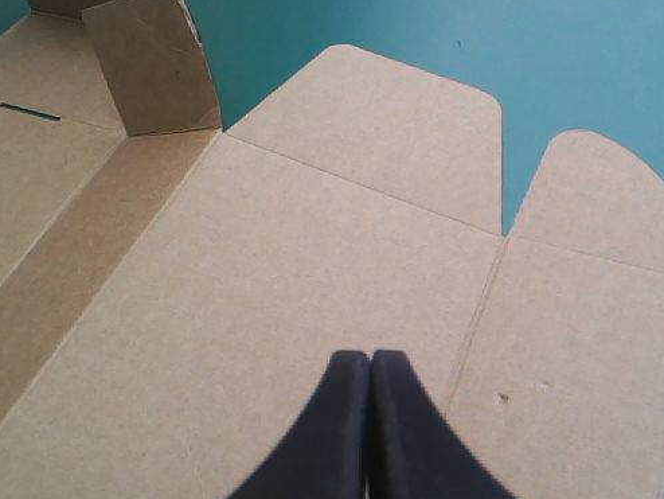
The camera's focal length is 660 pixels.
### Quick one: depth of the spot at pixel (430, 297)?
0.357m

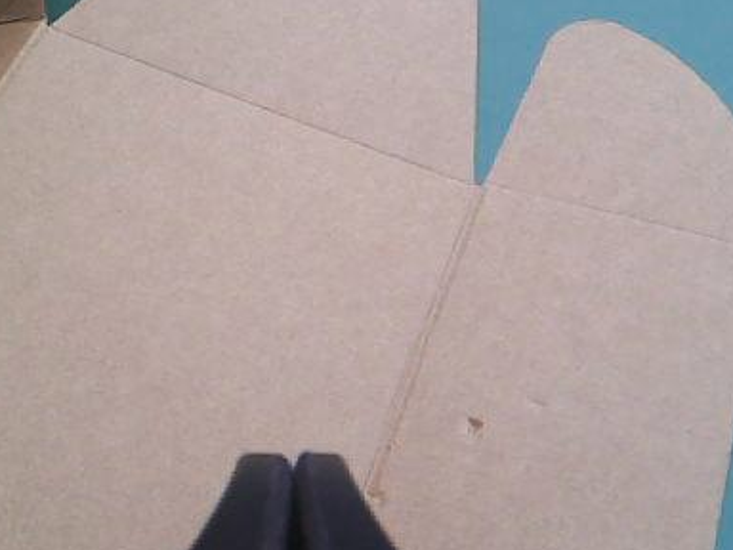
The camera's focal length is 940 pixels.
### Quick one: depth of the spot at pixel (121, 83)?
0.393m

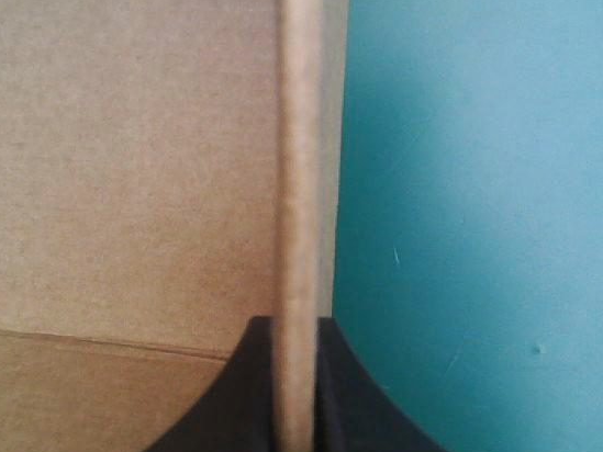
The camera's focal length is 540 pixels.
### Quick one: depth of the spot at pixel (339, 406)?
0.083m

